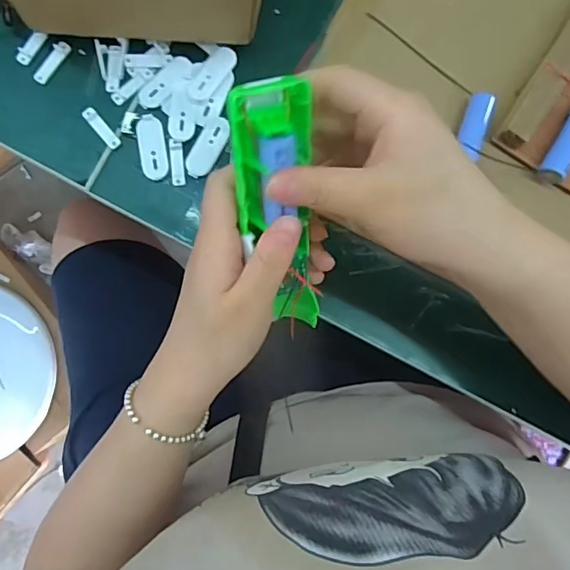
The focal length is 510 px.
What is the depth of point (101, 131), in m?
0.386
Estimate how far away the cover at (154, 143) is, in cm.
38.9
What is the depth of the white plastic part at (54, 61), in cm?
39.3
